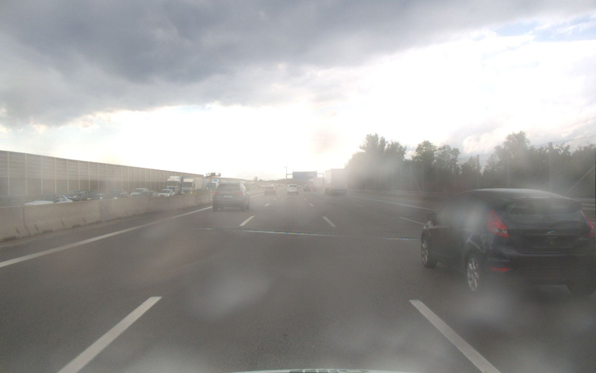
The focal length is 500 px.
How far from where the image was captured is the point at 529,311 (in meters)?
5.48

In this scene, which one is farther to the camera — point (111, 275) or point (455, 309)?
point (111, 275)

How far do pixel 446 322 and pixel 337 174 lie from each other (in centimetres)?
7071

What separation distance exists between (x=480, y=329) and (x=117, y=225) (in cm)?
1612

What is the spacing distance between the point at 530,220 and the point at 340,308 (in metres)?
2.45

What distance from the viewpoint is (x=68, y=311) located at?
6162mm

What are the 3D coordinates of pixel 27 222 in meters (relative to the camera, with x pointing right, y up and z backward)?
(-7.60, -1.01, -13.83)

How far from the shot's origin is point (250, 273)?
8.84m

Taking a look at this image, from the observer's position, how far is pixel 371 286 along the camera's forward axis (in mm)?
7760

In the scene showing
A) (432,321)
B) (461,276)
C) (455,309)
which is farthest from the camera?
(461,276)

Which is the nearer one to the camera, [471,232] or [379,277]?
[471,232]

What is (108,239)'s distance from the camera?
46.7 ft

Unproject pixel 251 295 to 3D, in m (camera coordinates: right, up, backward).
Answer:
(-0.71, -1.49, -6.97)

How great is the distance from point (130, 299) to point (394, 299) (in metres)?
3.56

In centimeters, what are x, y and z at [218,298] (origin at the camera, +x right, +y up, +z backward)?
(-115, -148, -681)

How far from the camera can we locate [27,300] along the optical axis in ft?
22.1

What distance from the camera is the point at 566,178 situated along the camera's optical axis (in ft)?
163

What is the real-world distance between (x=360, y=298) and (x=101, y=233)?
11.7 metres

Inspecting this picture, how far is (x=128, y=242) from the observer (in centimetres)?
1346

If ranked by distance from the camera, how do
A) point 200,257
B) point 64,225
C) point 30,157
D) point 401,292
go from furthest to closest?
1. point 30,157
2. point 64,225
3. point 200,257
4. point 401,292

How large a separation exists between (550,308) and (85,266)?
311 inches

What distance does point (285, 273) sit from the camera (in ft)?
29.2

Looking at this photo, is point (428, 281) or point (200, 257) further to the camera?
point (200, 257)
